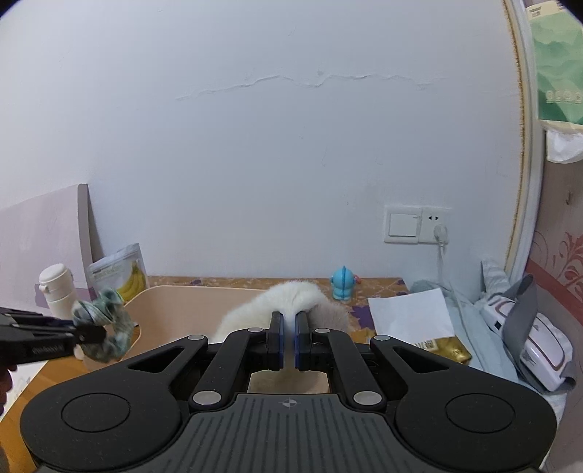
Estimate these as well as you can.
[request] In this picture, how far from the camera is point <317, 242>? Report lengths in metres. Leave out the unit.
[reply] 0.621
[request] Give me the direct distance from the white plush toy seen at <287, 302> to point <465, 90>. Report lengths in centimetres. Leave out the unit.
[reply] 64.1
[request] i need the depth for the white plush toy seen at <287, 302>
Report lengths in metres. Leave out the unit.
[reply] 0.141
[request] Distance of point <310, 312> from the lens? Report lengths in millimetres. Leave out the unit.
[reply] 137
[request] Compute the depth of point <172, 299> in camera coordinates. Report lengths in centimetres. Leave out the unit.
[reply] 40.8
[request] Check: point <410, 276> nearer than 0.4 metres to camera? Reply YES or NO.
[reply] NO
